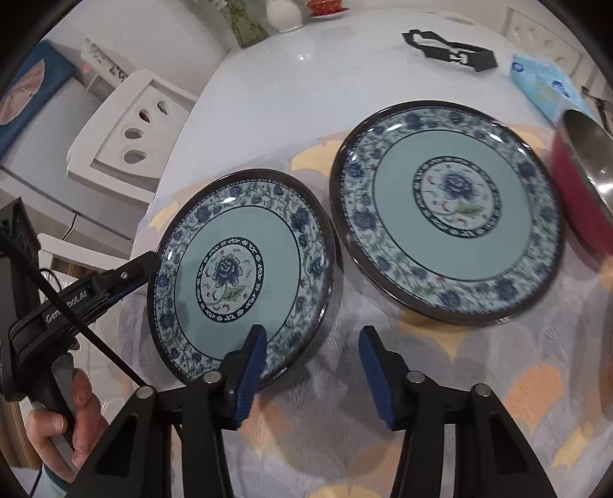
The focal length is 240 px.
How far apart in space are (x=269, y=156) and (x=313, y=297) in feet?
0.490

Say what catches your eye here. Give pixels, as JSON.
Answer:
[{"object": "red pan", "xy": [575, 199]}, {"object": "patterned cloth", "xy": [498, 383]}]

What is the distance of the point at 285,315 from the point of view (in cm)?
15.0

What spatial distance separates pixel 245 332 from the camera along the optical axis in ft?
0.518

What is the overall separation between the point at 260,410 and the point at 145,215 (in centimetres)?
28.0

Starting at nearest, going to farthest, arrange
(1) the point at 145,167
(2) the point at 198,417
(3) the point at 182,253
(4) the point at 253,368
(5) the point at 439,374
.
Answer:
1. (2) the point at 198,417
2. (4) the point at 253,368
3. (5) the point at 439,374
4. (3) the point at 182,253
5. (1) the point at 145,167

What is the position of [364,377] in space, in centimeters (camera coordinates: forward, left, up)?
(12.6, -3.3, -6.2)

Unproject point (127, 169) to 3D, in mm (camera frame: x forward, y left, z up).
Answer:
(321, 345, 196)

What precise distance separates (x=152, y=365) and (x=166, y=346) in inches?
1.83

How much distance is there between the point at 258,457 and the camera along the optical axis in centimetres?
12.8

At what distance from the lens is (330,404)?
0.418 feet

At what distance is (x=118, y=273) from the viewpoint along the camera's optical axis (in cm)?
12.4

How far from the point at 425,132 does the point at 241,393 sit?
0.207 meters

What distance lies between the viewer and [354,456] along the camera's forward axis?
0.112 m

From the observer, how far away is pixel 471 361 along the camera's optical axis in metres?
0.107

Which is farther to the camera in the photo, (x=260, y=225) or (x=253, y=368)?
(x=260, y=225)

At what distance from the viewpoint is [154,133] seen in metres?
0.370

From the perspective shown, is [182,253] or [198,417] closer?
[198,417]
